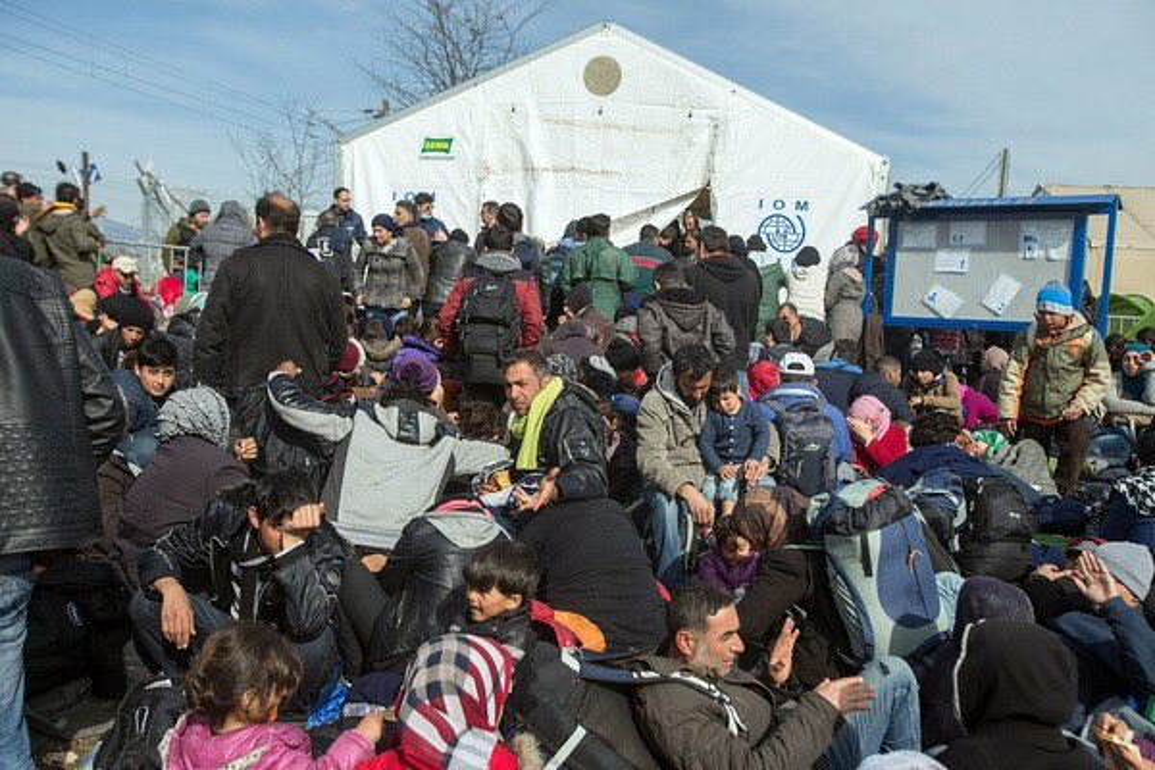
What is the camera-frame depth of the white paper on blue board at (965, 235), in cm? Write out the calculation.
Edge pixels: (948, 234), (986, 234)
Real span parallel to the image plane ≈ 33.9 cm
Apparent span = 986 − 948 = 38 px
Focal length ≈ 1040 px
Distance = focal length × real span ÷ apparent span = 1040 × 33.9 ÷ 38 = 927.8 cm
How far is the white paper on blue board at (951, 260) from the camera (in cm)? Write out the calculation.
Edge pixels: (933, 262), (969, 262)
Real span parallel to the image plane ≈ 32.1 cm
Apparent span = 969 − 933 = 36 px
Distance = focal length × real span ÷ apparent span = 1040 × 32.1 ÷ 36 = 927.3 cm
